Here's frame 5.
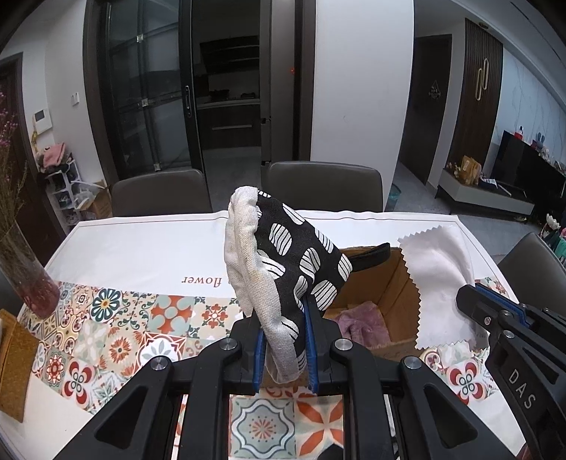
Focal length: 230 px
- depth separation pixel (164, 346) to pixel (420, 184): 2322 millimetres.
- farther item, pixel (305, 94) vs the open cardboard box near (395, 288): Pixel (305, 94).
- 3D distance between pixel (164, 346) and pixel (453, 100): 3084 millimetres.
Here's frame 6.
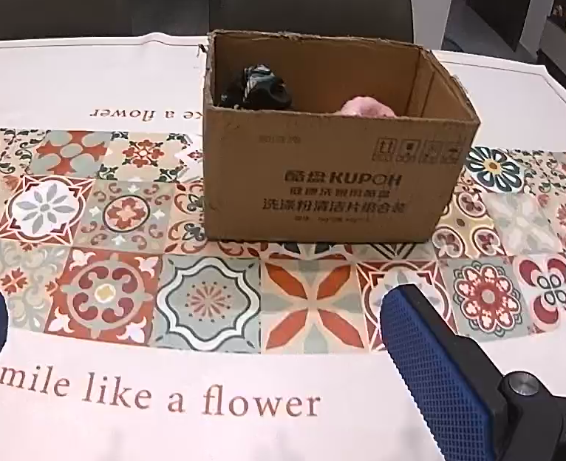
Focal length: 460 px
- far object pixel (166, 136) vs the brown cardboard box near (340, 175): Pixel (166, 136).
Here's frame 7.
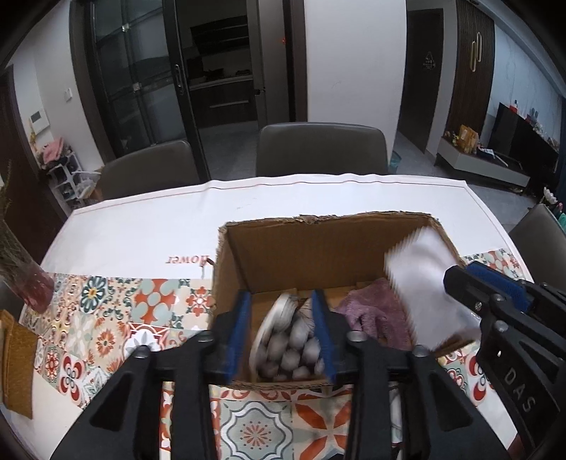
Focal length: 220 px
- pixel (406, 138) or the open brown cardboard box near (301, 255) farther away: Pixel (406, 138).
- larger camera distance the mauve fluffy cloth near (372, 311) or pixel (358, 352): The mauve fluffy cloth near (372, 311).
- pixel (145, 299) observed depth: 328 millimetres.
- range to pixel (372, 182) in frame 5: 676 millimetres.
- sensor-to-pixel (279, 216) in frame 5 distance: 123 millimetres.
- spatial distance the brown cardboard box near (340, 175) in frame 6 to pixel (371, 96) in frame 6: 159 millimetres.
